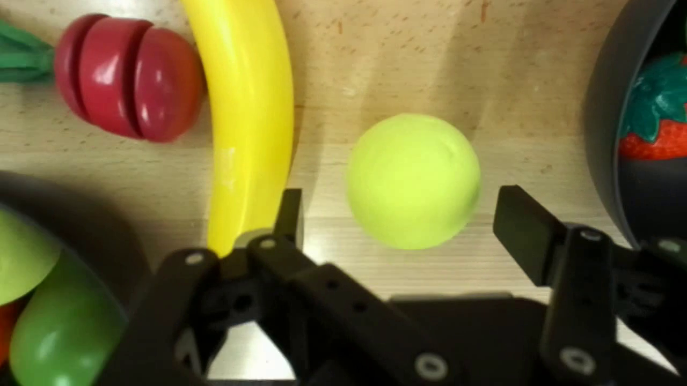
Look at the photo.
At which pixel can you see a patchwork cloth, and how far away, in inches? Patchwork cloth not visible.
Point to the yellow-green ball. (413, 182)
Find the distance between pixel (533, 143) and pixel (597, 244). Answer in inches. 4.6 inches.
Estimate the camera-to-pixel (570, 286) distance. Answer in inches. 3.5 inches.
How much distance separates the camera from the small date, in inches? Not in view.
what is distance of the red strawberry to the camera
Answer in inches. 7.5 inches.
